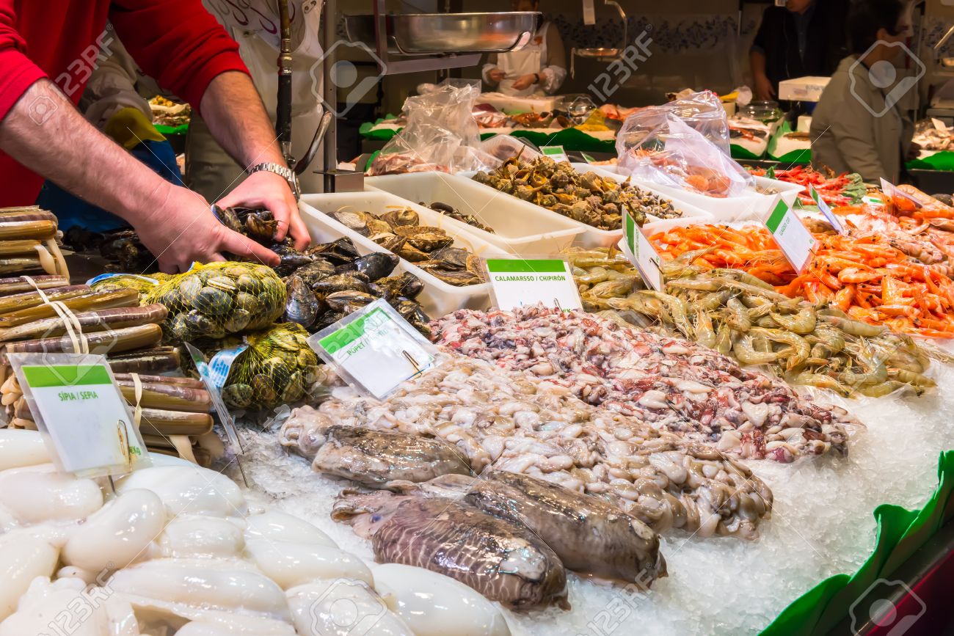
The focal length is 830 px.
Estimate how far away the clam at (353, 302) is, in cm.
212.3
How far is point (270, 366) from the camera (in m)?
1.782
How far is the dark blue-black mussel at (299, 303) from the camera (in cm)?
201.4
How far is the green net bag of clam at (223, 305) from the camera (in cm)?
172.8
